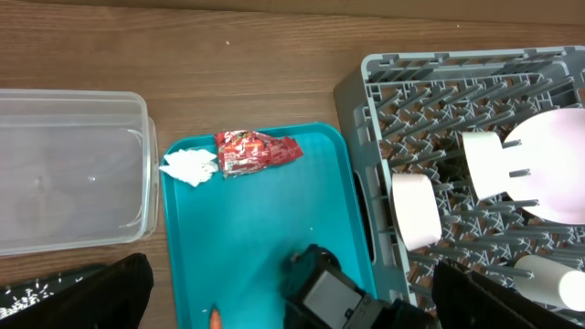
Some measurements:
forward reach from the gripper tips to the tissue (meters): 0.33
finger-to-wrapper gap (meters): 0.39
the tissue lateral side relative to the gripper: left
